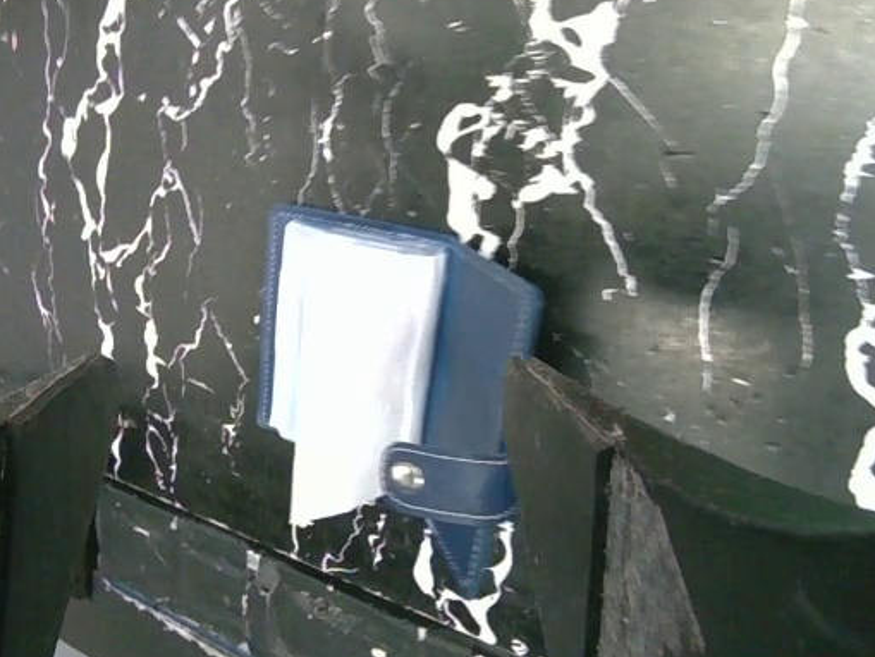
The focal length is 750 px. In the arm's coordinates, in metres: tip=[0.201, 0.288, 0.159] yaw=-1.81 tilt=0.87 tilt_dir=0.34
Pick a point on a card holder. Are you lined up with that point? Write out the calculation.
Card holder: pixel (399, 319)
Going straight down, the gripper lands at: (511, 283)
Offset right in the picture: about -0.049 m
Offset up in the picture: about -0.020 m
Picture right, in the arm's axes = (cos(yaw), sin(yaw)) = (cos(-1.81), sin(-1.81)) = (-0.237, -0.972)
Picture up, in the arm's axes = (-sin(yaw), cos(yaw)) = (0.972, -0.237)
Move = offset right * picture right + offset up * picture up = -0.049 * (-0.237, -0.972) + (-0.020) * (0.972, -0.237) = (-0.008, 0.052) m
Target = tip + move = (0.201, 0.288) + (-0.008, 0.052) = (0.193, 0.340) m
Length of the move = sqrt((-0.008)^2 + 0.052^2) = 0.053 m
Lined up (within 0.02 m)? 0.053 >= 0.02, so no
